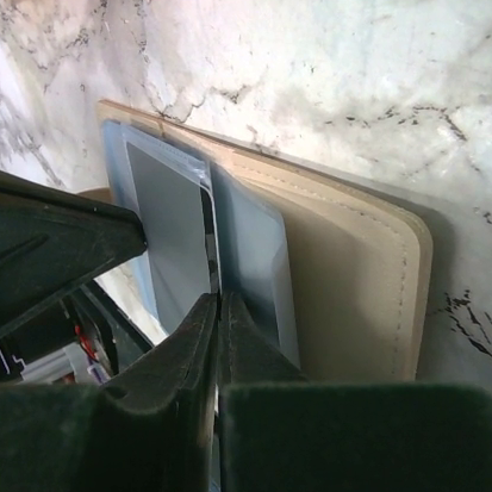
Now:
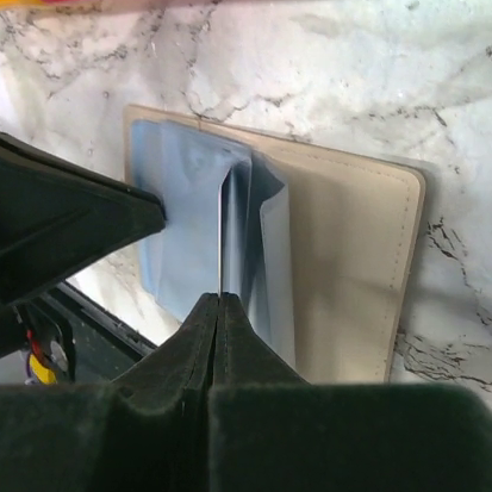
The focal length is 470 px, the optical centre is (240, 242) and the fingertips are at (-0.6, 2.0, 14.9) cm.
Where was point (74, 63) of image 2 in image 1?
[53, 51]
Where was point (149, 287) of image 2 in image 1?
[149, 308]
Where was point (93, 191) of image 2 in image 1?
[46, 216]
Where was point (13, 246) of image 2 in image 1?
out of view
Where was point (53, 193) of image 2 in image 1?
out of view
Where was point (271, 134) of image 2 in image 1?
[233, 141]
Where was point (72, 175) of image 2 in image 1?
[22, 199]
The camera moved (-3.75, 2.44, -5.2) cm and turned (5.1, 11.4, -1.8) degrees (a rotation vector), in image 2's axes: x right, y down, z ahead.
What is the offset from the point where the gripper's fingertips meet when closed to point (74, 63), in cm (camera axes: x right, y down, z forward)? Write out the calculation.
Match in image 1: (53, 51)
Lens distortion: small
Corrected for the turn = (53, 51) rotated by (-5.1, -11.4, 1.8) degrees = (-51, 74)
Disparity in x = -51 − 74 = -125 px
Pixels from centre = -51 − 240 = -291 px
Depth = (focal length × move right − pixels from centre × move ahead) ÷ disparity = (470 × (-3.75) − (-291) × (-5.2)) ÷ (-125) = (-1762.5 − 1513.2) ÷ (-125) = -3275.7 ÷ (-125) = 26.2 cm
Right of the camera = (x − centre x) × depth ÷ focal length = (74 − 240) × 26.2 ÷ 470 = -9.3 cm
Down from the camera = (y − centre y) × depth ÷ focal length = (63 − 242) × 26.2 ÷ 470 = -10.0 cm
From the fingertips = (right, down, depth) − fingertips = (-9.3, -10.0, 26.2) − (-0.6, 2.0, 14.9) = (-8.7, -12.0, 11.3) cm
Would closing now pinch that exact spot? no
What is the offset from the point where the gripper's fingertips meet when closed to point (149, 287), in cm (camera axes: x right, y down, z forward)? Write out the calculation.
Match in image 1: (149, 308)
Lens distortion: small
Corrected for the turn = (149, 308) rotated by (-5.1, -11.4, 1.8) degrees = (41, 352)
Disparity in x = 41 − 149 = -108 px
Pixels from centre = 41 − 240 = -199 px
Depth = (focal length × move right − pixels from centre × move ahead) ÷ disparity = (470 × (-3.75) − (-199) × (-5.2)) ÷ (-108) = (-1762.5 − 1034.8) ÷ (-108) = -2797.3 ÷ (-108) = 25.9 cm
Right of the camera = (x − centre x) × depth ÷ focal length = (149 − 240) × 25.9 ÷ 470 = -5.0 cm
Down from the camera = (y − centre y) × depth ÷ focal length = (287 − 242) × 25.9 ÷ 470 = 2.5 cm
From the fingertips = (right, down, depth) − fingertips = (-5.0, 2.5, 25.9) − (-0.6, 2.0, 14.9) = (-4.4, 0.5, 11.0) cm
Would closing now pinch that exact spot? no
